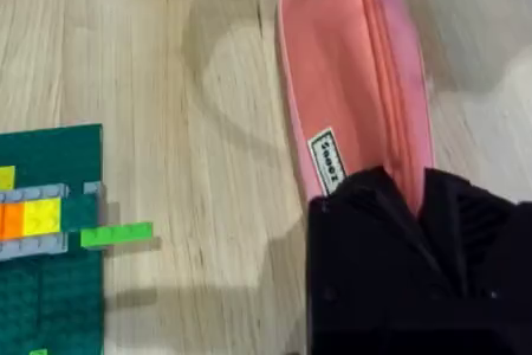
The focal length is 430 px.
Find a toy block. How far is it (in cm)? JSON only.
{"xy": [106, 236], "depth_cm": 19.9}
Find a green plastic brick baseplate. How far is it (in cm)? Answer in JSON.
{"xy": [36, 309], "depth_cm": 23.1}
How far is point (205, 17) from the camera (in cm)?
31.5
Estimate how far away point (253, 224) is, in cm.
26.4
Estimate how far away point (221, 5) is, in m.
0.321
